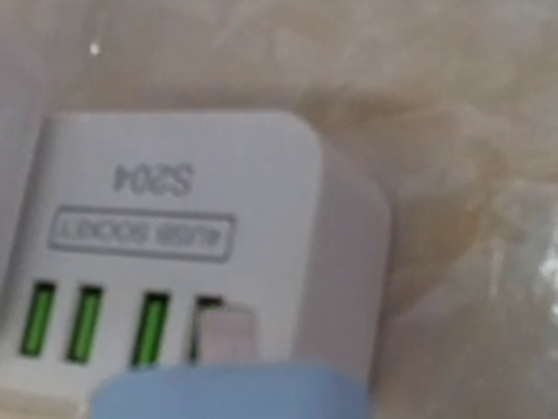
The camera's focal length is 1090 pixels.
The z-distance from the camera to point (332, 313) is 0.164 metres.
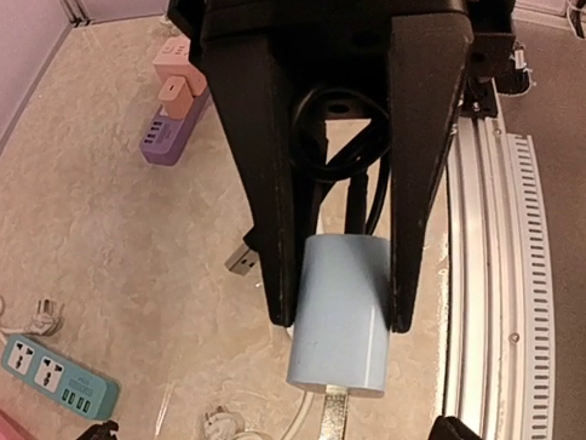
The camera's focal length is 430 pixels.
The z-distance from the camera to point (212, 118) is 0.588 metres.
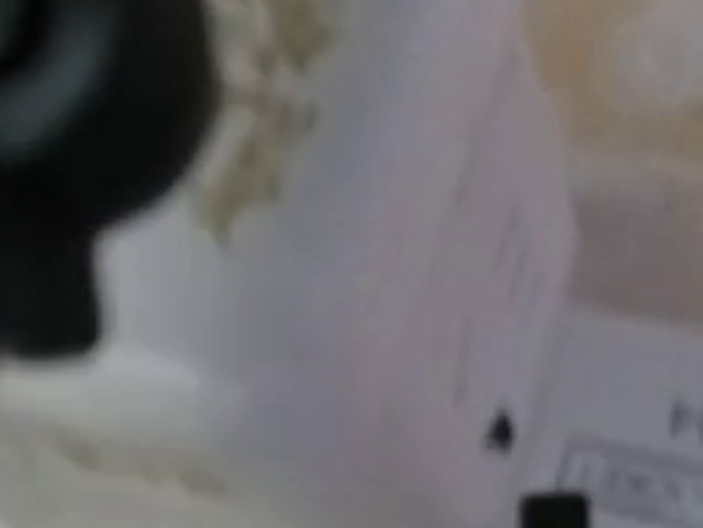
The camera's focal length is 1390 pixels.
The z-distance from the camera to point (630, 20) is 0.232 metres.
